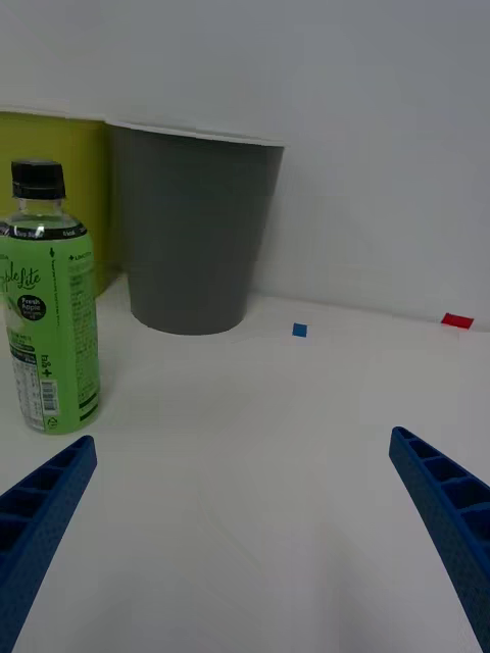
To move the black cap at (28, 180) farther from the frame's centre, would a right or left pan of the camera help?
Answer:
Right
Which way should the camera pan to push the black cap at (28, 180) out of the frame as quickly as possible: right or left?
Answer:
Right
